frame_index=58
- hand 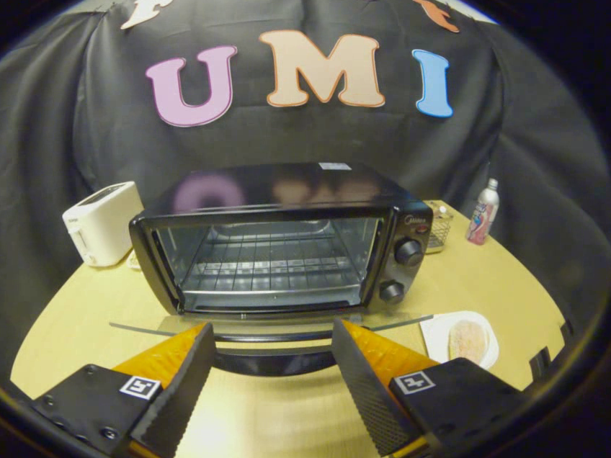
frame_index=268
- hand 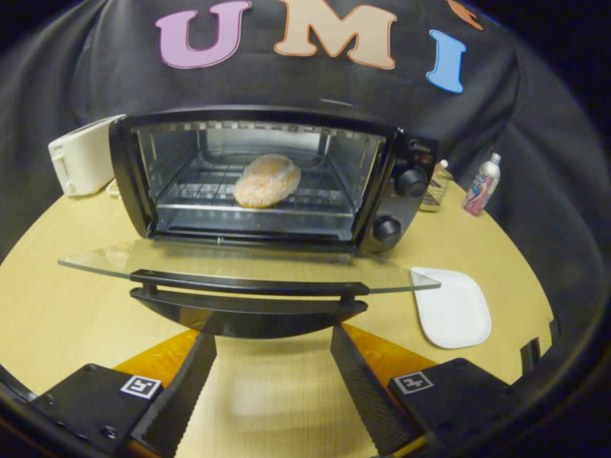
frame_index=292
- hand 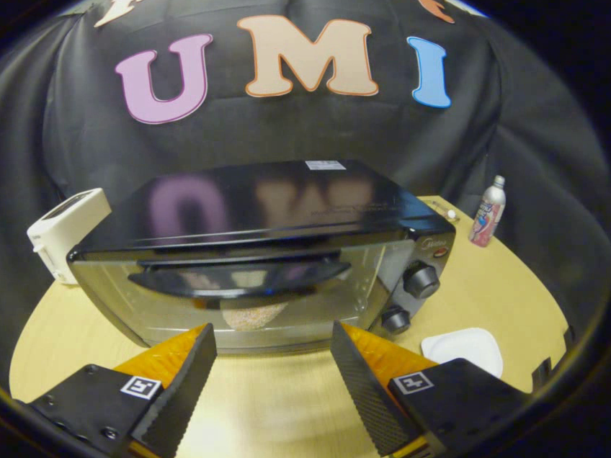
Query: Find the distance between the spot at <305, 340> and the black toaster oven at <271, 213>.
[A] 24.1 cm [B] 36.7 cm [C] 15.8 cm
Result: [C] 15.8 cm
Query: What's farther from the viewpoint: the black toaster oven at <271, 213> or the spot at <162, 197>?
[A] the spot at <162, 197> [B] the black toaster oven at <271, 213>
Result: [A] the spot at <162, 197>
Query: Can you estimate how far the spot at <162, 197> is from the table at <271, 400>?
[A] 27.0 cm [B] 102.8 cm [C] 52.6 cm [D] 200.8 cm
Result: [A] 27.0 cm
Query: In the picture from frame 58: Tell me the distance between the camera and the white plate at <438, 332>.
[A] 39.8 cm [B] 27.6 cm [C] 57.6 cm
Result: [B] 27.6 cm
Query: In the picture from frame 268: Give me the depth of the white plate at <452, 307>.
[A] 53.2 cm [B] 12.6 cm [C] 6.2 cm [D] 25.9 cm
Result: [D] 25.9 cm
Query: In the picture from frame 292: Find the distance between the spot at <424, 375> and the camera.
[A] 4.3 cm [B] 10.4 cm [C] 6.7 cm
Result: [C] 6.7 cm
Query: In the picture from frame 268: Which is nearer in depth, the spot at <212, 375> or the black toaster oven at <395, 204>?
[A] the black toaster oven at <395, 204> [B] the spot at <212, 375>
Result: [B] the spot at <212, 375>
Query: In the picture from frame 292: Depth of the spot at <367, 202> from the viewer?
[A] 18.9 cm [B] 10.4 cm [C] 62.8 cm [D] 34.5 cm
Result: [A] 18.9 cm
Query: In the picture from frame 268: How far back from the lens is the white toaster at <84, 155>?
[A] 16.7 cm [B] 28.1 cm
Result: [B] 28.1 cm
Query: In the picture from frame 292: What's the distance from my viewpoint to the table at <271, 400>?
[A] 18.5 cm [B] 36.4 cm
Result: [A] 18.5 cm
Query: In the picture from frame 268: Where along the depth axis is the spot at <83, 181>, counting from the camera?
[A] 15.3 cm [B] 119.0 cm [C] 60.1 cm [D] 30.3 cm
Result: [D] 30.3 cm
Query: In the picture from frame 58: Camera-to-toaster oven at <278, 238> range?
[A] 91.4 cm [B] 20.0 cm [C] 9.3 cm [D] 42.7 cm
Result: [D] 42.7 cm
